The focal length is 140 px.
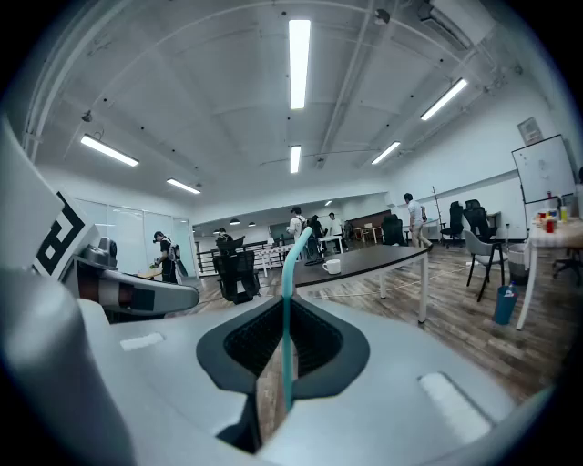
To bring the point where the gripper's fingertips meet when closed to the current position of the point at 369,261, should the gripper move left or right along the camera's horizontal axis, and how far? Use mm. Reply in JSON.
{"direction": "right", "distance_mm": 651}

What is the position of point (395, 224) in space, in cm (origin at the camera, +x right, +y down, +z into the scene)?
(243.4, -14.1, 274.3)

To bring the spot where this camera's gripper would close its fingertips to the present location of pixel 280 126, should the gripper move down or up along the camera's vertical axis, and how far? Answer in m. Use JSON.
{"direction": "up", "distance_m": 2.532}

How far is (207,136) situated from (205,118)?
582 millimetres

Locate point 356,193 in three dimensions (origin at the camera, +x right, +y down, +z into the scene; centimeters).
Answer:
(248.4, -139.4, 481.0)

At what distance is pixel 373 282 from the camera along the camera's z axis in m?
2.055

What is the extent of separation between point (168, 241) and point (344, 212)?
6.036m

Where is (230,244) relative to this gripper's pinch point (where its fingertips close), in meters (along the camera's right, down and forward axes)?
(-0.658, 0.101, 1.337)

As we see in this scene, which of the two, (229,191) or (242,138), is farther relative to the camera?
(229,191)

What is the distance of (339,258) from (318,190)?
3945 millimetres

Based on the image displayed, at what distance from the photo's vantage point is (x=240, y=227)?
559.7cm

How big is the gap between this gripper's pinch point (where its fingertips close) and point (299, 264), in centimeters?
142.0

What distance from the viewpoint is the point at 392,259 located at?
2.977 ft

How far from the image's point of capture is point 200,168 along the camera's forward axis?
3.816 m

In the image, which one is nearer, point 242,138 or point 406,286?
point 406,286

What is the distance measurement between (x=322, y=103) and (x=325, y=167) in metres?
2.723

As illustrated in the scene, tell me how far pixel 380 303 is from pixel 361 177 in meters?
4.781

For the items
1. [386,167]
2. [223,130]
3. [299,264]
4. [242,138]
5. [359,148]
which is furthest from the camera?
[386,167]

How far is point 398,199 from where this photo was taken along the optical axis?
432.2 cm

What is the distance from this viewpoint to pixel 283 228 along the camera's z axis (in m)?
5.420

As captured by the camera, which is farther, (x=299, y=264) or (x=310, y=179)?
(x=310, y=179)

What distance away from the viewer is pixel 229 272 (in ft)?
5.125

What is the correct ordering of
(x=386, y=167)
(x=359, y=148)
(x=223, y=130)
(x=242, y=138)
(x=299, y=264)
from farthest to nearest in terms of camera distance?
(x=386, y=167) → (x=359, y=148) → (x=242, y=138) → (x=223, y=130) → (x=299, y=264)

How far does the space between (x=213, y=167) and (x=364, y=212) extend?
6.101 metres

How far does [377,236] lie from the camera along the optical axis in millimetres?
5603

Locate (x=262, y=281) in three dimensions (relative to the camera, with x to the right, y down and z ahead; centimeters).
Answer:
(-70.6, 130.9, 336.4)

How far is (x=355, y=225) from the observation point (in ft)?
19.112
